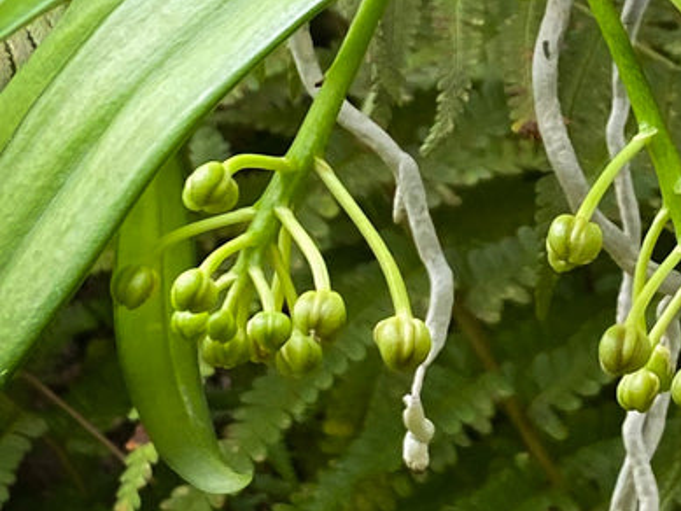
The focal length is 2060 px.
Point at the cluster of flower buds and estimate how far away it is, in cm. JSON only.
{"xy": [266, 282], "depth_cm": 38.3}
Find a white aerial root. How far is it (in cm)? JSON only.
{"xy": [636, 426], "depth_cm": 44.9}
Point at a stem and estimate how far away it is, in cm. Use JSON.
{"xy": [636, 95], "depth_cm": 37.0}
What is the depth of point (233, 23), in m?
0.350
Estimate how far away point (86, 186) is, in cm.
34.2
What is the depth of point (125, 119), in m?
0.346
